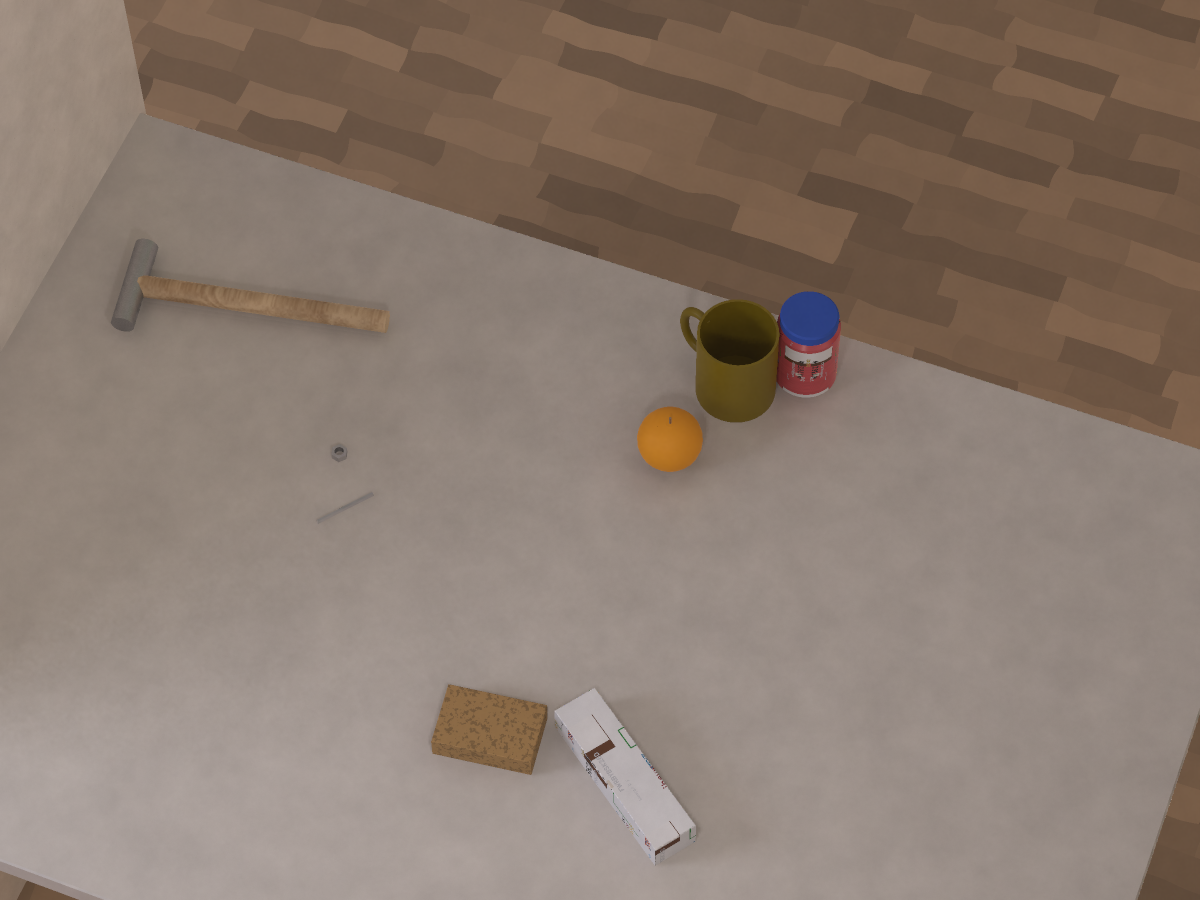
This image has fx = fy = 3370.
The distance between the lens and the hammer at [229, 298] is 12 feet.
The jar at [808, 344] appears at a camera distance of 12 feet.
The real-world distance between the spot at pixel [188, 125] and the hammer at [229, 298] is approximately 4 feet.
